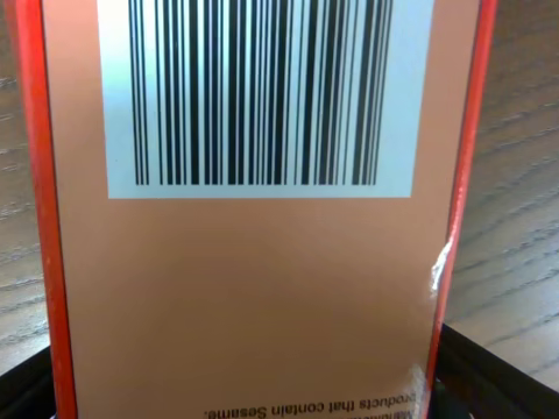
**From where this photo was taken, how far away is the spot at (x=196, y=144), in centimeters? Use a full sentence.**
Looking through the camera, the spot at (x=196, y=144) is about 5.6 cm away.

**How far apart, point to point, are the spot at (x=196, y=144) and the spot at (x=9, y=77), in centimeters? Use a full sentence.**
Measured point to point, the spot at (x=196, y=144) and the spot at (x=9, y=77) are 5.6 cm apart.

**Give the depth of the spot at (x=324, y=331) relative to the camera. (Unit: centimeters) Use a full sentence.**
The distance between the lens and the spot at (x=324, y=331) is 6.5 cm.

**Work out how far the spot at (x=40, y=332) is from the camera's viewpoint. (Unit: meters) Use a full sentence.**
Along the camera's viewing axis, the spot at (x=40, y=332) is 0.093 m out.

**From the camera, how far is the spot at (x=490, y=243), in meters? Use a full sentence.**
From the lens, the spot at (x=490, y=243) is about 0.102 m away.

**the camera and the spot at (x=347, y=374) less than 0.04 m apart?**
nope

